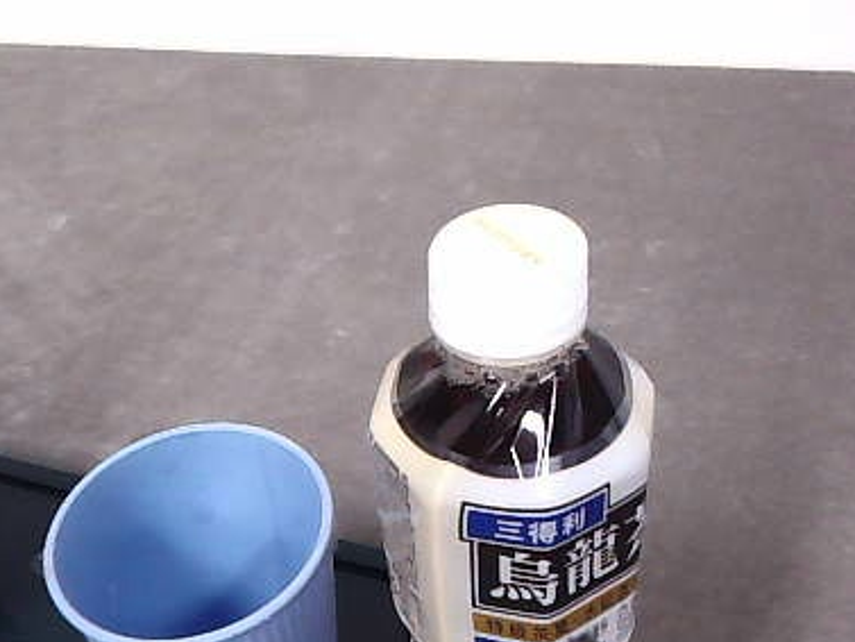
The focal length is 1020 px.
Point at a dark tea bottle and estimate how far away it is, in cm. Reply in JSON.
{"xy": [509, 420], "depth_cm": 20.4}
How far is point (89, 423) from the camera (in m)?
0.488
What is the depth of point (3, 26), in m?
0.817
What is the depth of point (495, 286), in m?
0.190
